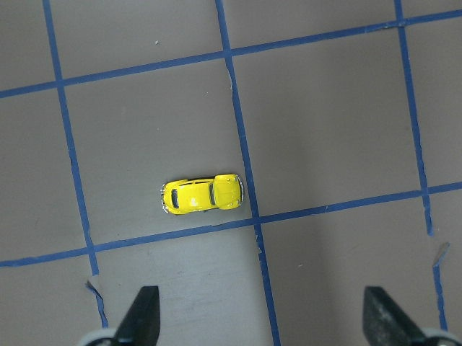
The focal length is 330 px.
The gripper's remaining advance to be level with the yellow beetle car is 28 cm.
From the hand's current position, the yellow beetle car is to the left.
